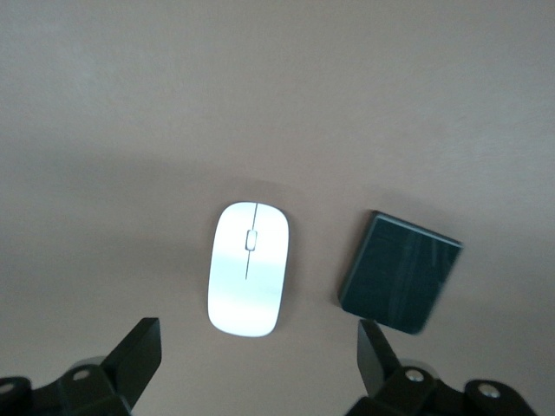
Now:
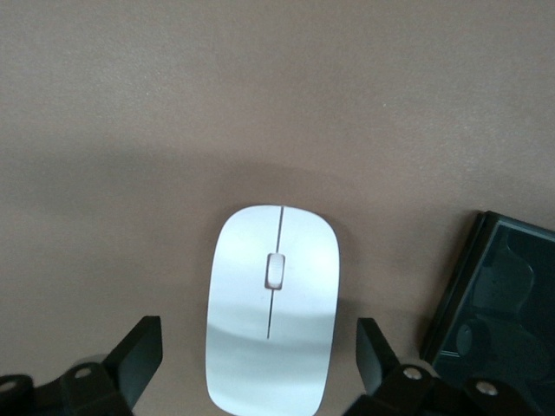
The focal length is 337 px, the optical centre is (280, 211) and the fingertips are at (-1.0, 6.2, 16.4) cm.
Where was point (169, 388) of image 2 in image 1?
[180, 316]
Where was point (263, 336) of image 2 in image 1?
[243, 277]
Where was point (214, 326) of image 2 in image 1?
[215, 270]
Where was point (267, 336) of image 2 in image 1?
[245, 277]
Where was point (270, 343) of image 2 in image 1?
[247, 281]
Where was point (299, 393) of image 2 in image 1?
[264, 315]
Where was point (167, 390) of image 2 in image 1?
[179, 317]
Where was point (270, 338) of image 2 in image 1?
[247, 279]
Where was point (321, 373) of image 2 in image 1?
[276, 303]
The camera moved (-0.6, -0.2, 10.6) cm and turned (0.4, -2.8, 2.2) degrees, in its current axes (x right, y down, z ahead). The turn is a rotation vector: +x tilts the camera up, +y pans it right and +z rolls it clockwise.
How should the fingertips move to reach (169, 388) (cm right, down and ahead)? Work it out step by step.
In image 1: (180, 316)
Lens distortion: small
Corrected for the turn = (180, 316) rotated by (-0.4, 2.8, -2.2) degrees = (202, 321)
Disparity in y = 321 - 388 = -67 px
Pixels from centre = 321 - 211 = 110 px
Depth = (focal length * move down - pixels from centre * move ahead) / disparity = (337 * (-0.2) - 110 * 10.6) / (-67) = (-67.4 - 1166) / (-67) = -1233.4 / (-67) = 18.4 cm
Right of the camera = (x - centre x) * depth / focal length = (169 - 280) * 18.4 / 337 = -6.1 cm
Down from the camera = (y - centre y) * depth / focal length = (388 - 211) * 18.4 / 337 = 9.7 cm
From the fingertips = (right, down, depth) - fingertips = (-6.1, 9.7, 18.4) - (-1.0, 6.2, 16.4) = (-5.1, 3.5, 2.0) cm
Would the fingertips close on that exact spot? no
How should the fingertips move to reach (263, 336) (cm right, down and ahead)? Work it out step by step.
In image 1: (243, 277)
Lens distortion: small
Corrected for the turn = (243, 277) rotated by (-0.4, 2.8, -2.2) degrees = (262, 280)
Disparity in y = 280 - 336 = -56 px
Pixels from centre = 280 - 211 = 69 px
Depth = (focal length * move down - pixels from centre * move ahead) / disparity = (337 * (-0.2) - 69 * 10.6) / (-56) = (-67.4 - 731.4) / (-56) = -798.8 / (-56) = 14.3 cm
Right of the camera = (x - centre x) * depth / focal length = (263 - 280) * 14.3 / 337 = -0.7 cm
Down from the camera = (y - centre y) * depth / focal length = (336 - 211) * 14.3 / 337 = 5.3 cm
From the fingertips = (right, down, depth) - fingertips = (-0.7, 5.3, 14.3) - (-1.0, 6.2, 16.4) = (0.3, -0.9, -2.1) cm
Would the fingertips close on that exact spot? maybe
